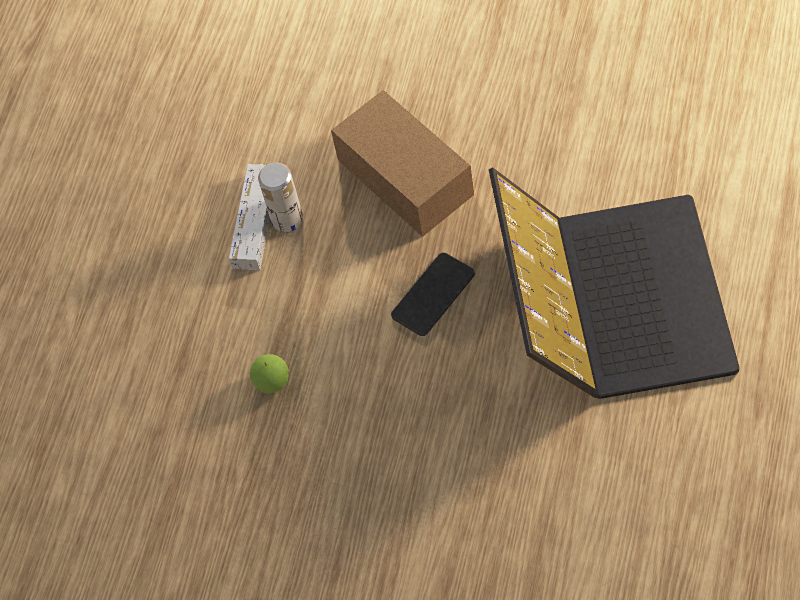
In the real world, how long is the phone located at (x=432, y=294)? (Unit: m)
0.14 meters.
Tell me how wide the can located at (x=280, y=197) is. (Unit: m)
0.05 meters.
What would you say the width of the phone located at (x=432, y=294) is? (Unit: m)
0.07 meters.
